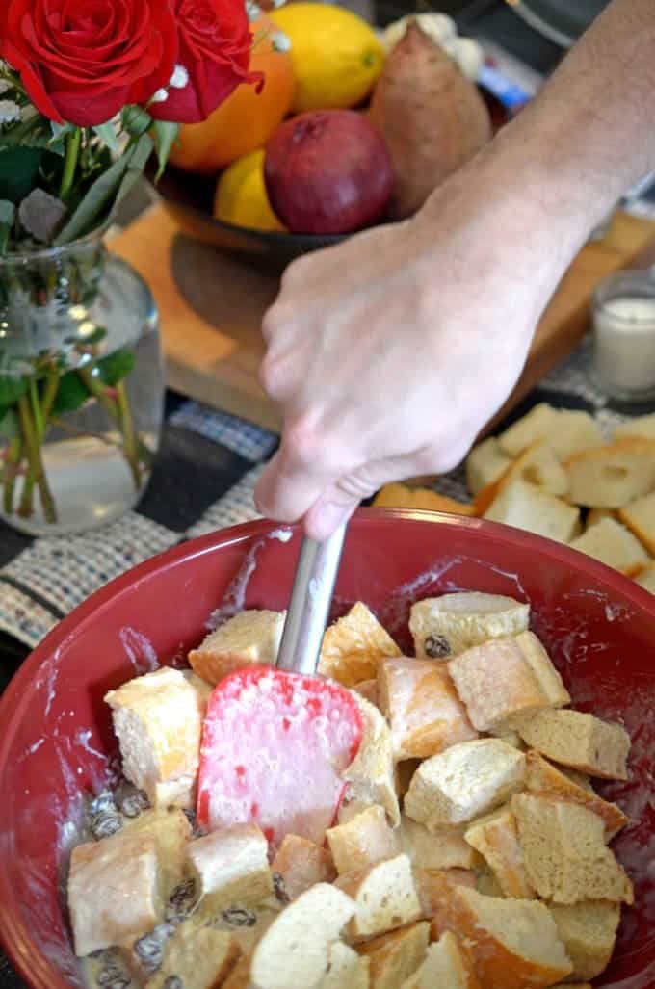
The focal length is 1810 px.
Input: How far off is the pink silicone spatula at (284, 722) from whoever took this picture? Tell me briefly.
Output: The depth is 80.9 centimetres.
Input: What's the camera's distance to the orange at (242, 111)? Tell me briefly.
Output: 105.9 centimetres from the camera.
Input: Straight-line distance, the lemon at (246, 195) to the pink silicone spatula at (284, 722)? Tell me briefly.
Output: Somewhere around 38.1 centimetres.
